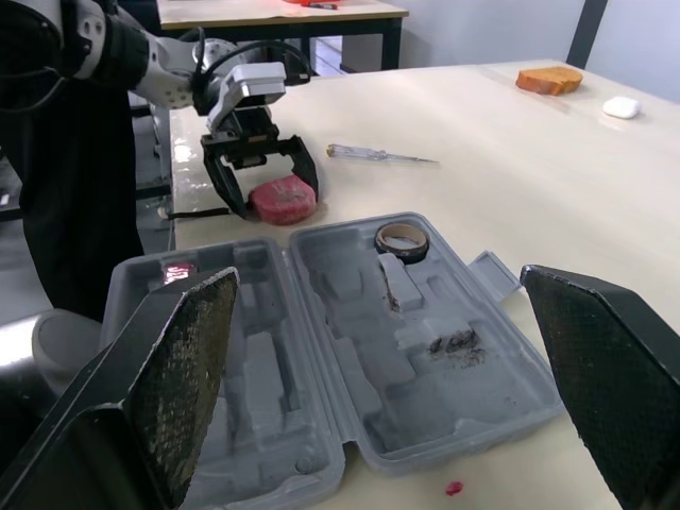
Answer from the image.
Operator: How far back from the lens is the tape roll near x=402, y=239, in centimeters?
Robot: 34.0 centimeters.
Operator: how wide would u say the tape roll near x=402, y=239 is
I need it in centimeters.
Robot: 4.3 centimeters.
